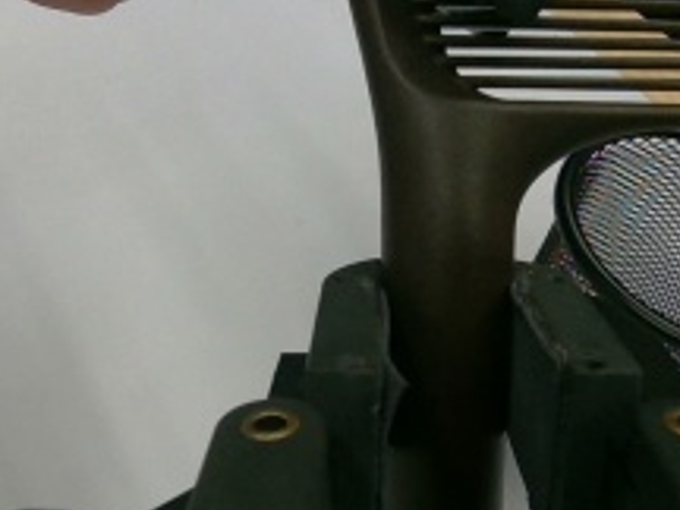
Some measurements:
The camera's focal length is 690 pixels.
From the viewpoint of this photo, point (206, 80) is 354 millimetres away.
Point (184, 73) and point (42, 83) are 66 millimetres apart.
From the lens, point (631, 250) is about 232 millimetres away.
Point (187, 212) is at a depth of 300 millimetres.
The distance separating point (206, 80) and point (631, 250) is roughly 225 millimetres.
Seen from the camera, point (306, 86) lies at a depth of 361 millimetres.
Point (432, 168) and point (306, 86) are 299 millimetres apart.
